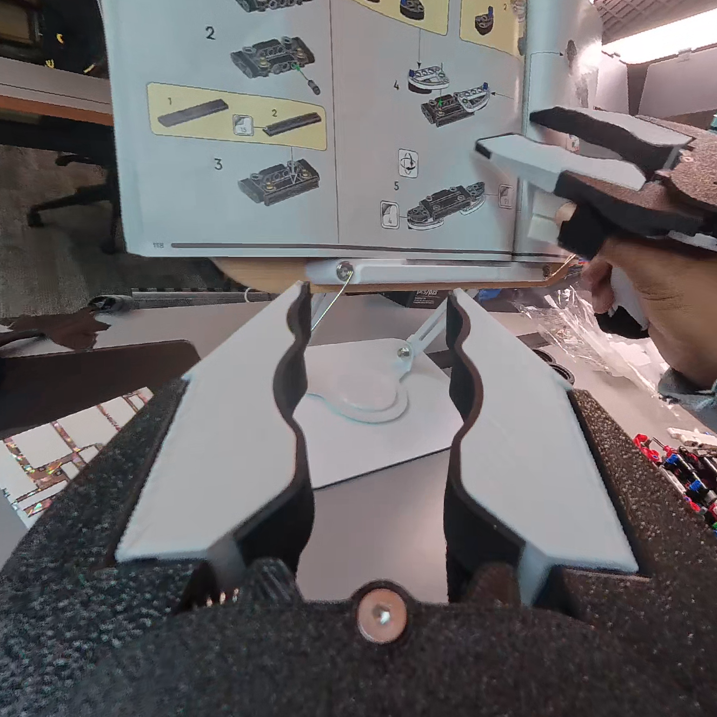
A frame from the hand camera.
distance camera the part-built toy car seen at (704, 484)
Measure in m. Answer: About 0.374 metres from the camera.
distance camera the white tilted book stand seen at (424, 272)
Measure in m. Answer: About 0.276 metres from the camera.
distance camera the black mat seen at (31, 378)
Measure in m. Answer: About 0.353 metres from the camera.
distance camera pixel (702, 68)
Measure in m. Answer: About 0.514 metres from the camera.
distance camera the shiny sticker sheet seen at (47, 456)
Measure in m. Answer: About 0.290 metres from the camera.
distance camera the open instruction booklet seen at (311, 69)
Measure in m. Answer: About 0.226 metres from the camera.
